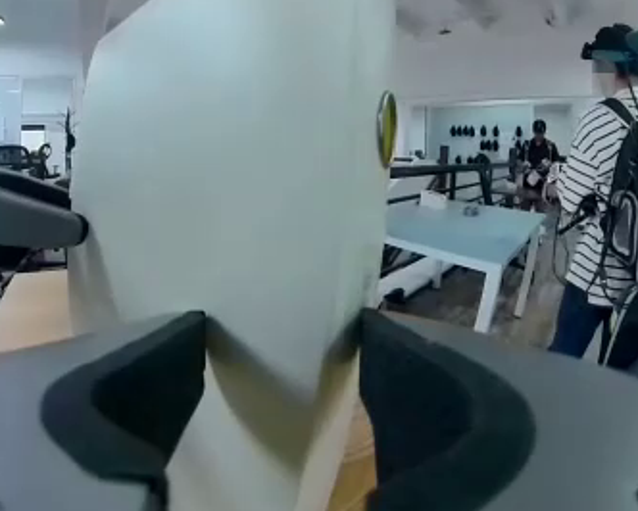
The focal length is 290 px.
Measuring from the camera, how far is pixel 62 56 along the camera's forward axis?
2.951 m

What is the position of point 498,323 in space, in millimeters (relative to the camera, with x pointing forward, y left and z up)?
(1961, -1249, -525)

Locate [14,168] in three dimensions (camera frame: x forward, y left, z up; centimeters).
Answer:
(128.3, 206.1, 44.4)

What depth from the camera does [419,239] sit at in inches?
53.11

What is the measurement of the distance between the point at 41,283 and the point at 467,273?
307.3 cm

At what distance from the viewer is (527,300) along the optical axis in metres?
2.220

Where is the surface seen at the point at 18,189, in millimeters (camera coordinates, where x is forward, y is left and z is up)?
(166, 253, 38)

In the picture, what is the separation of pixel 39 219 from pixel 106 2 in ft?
7.525

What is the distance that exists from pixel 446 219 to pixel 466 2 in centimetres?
425.8

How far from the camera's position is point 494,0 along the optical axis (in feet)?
10.420

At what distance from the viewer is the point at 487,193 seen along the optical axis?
2610mm

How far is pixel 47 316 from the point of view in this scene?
1.658ft

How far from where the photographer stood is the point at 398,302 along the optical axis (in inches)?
74.45

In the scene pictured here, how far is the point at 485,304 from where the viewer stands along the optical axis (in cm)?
110.6

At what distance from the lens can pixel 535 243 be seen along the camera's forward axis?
5.663 feet

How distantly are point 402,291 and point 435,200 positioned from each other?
64.0 cm

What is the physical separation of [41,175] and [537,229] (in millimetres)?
3262
